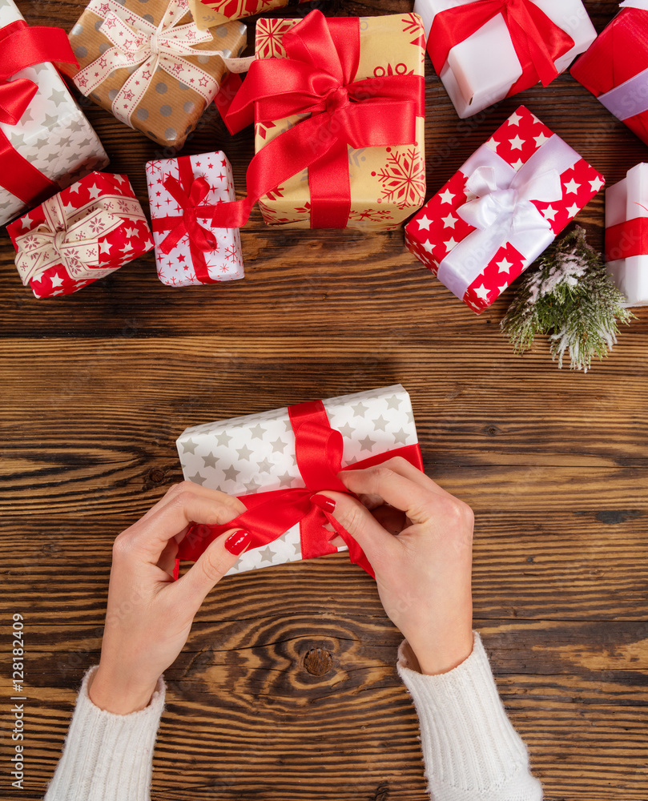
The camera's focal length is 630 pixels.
At its longest, the red and white star gift box at pixel (501, 210) measures roughly five inches.
Measured from the camera, the red and white star gift box at pixel (501, 210) is seventeen inches away.
